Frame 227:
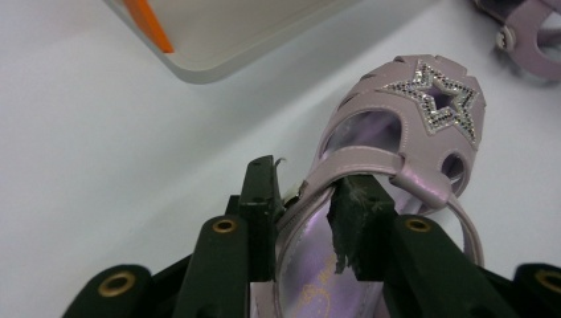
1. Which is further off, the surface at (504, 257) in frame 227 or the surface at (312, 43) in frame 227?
the surface at (312, 43) in frame 227
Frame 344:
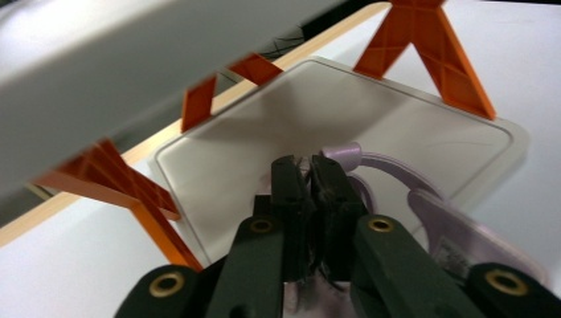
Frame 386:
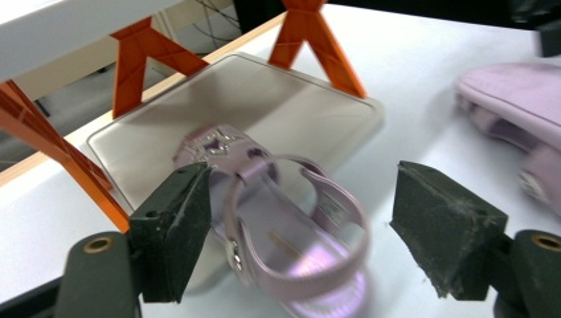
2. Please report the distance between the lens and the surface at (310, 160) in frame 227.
6.9 in
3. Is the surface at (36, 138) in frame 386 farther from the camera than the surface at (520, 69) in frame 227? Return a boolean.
false
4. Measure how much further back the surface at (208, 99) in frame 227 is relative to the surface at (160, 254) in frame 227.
2.0 in
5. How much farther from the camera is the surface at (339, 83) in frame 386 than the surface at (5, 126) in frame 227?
5.1 in
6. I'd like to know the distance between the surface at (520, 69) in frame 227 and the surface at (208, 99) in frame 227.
9.9 in
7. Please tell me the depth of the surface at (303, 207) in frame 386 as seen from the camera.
8.7 in
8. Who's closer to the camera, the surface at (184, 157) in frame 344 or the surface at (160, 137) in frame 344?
the surface at (184, 157) in frame 344
